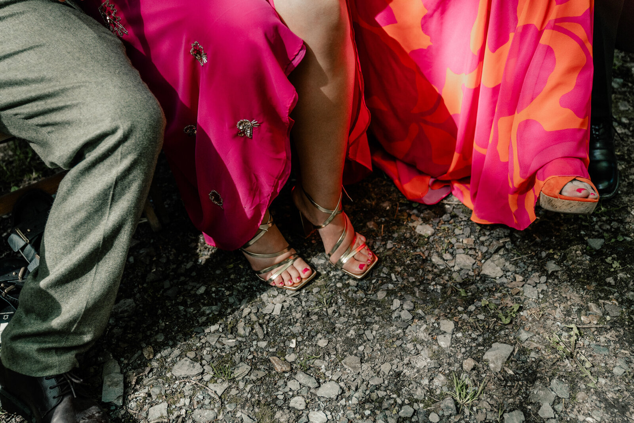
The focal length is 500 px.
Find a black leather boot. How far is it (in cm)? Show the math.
Pixel: (603, 157)
Opposite edges: (600, 118), (606, 198)
Size in pixels = √((606 − 600)² + (198 − 118)²) = 80 px
Real size ≈ 18.1 cm
Depth = focal length × real size / size in pixels = 500 × 18.1 / 80 = 113.1 cm
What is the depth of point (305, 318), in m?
1.005
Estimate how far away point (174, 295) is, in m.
1.057
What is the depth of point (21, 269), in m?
0.974
